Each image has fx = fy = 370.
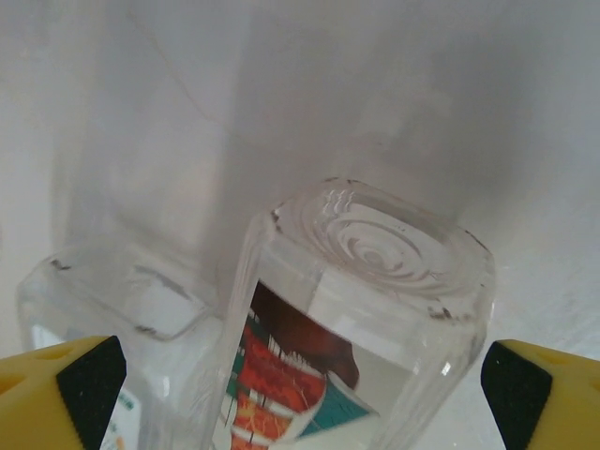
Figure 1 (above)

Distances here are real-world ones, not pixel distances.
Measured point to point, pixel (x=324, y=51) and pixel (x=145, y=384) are 13.4 centimeters apart.
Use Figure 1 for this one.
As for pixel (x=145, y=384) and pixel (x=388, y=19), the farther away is pixel (x=145, y=384).
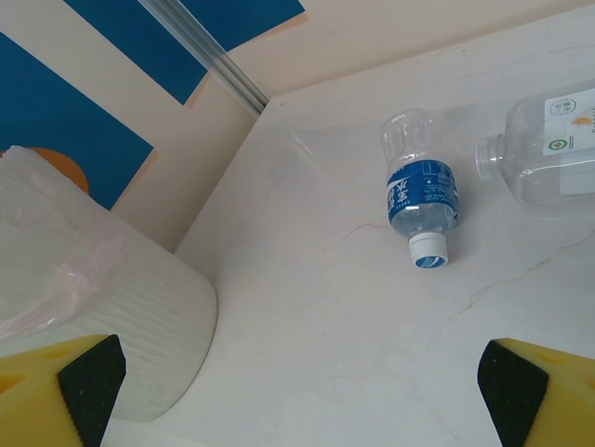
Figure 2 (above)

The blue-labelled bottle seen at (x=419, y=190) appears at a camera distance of 31.6 centimeters.
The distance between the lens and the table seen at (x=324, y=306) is 38.9 centimeters.
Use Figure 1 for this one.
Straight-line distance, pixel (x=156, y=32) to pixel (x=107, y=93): 4.0 centimeters.
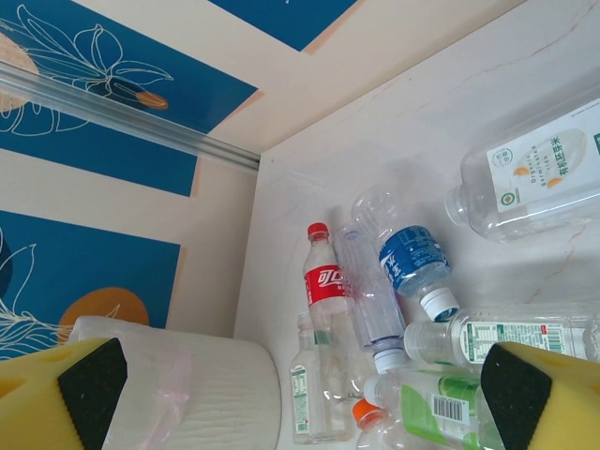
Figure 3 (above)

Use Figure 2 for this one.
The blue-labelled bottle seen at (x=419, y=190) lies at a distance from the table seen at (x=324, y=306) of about 15.8 centimeters.
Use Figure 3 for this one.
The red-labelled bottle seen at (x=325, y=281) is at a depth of 47.0 centimeters.
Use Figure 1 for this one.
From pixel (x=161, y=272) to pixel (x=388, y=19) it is 13.8 centimeters.
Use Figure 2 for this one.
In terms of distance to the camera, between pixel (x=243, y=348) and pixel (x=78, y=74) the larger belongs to pixel (x=78, y=74).
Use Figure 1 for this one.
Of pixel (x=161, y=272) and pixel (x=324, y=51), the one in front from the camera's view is pixel (x=324, y=51).
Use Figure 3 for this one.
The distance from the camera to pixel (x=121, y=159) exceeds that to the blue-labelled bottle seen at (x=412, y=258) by 38.7 centimeters.
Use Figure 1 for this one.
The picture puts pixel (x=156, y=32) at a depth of 14.2 centimeters.
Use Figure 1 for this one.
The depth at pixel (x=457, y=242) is 12.3 centimeters.
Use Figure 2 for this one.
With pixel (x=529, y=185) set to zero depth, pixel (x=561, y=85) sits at 7.2 centimeters.
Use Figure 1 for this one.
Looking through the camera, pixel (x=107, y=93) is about 16.2 centimeters away.
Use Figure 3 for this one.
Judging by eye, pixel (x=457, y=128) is 41.7 centimeters from the camera.
